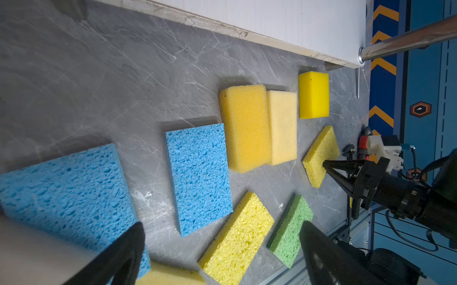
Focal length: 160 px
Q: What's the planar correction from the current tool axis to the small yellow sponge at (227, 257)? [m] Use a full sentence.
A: The sideways and vertical offset from the gripper's axis to the small yellow sponge at (227, 257) is 0.009 m to the right and 0.156 m down.
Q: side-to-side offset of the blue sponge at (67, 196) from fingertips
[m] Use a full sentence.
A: With respect to the gripper tips, the lateral displacement of the blue sponge at (67, 196) is 0.127 m to the left.
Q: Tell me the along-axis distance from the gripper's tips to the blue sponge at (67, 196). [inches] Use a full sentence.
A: Ignoring sideways offset, the blue sponge at (67, 196) is ahead of the fingertips along the tool axis by 1.5 in.
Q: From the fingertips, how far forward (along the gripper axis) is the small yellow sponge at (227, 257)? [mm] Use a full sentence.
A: The small yellow sponge at (227, 257) lies ahead of the gripper tips, along the gripper axis, by 72 mm.
